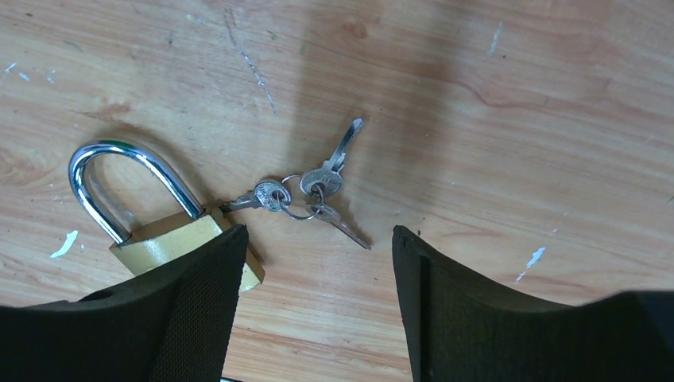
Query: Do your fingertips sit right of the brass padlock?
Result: yes
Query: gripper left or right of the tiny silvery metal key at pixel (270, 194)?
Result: right
